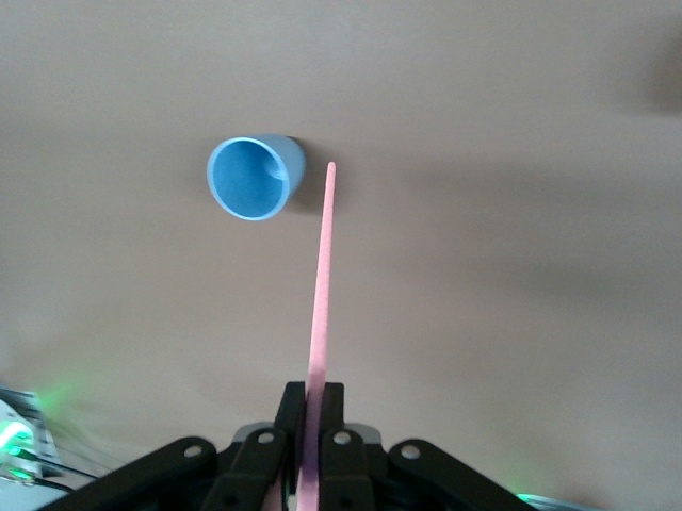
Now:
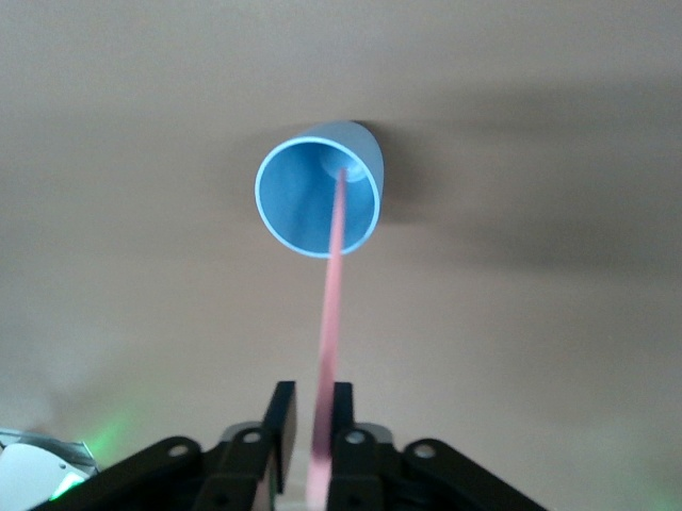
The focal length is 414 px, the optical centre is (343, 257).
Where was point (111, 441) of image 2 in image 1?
[62, 394]
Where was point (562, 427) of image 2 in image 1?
[435, 393]
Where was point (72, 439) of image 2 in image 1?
[25, 390]
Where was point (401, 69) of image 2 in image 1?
[323, 106]
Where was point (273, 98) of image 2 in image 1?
[235, 114]
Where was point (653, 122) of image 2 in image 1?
[482, 161]
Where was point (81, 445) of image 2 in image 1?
[32, 397]
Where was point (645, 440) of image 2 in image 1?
[494, 406]
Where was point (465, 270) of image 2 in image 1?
[363, 255]
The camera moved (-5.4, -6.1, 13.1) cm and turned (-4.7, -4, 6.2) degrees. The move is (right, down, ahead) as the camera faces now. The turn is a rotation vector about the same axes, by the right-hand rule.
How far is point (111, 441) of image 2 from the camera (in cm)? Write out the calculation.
In image 1: (62, 394)
Lens distortion: small
With the camera's turn undone = (62, 394) rotated by (4.7, 4, -6.2) degrees = (122, 378)
Disparity in y = 378 - 441 = -63 px
Pixels from centre = 378 - 257 = 121 px
Depth = (focal length * move down - pixels from centre * move ahead) / disparity = (414 * (-6.1) - 121 * 13.1) / (-63) = (-2525.4 - 1585.1) / (-63) = -4110.5 / (-63) = 65.2 cm
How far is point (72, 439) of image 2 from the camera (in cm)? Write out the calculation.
In image 1: (25, 390)
Lens distortion: small
With the camera's turn undone = (25, 390) rotated by (4.7, 4, -6.2) degrees = (89, 378)
Disparity in y = 378 - 439 = -61 px
Pixels from centre = 378 - 257 = 121 px
Depth = (focal length * move down - pixels from centre * move ahead) / disparity = (414 * (-6.1) - 121 * 13.1) / (-61) = (-2525.4 - 1585.1) / (-61) = -4110.5 / (-61) = 67.4 cm
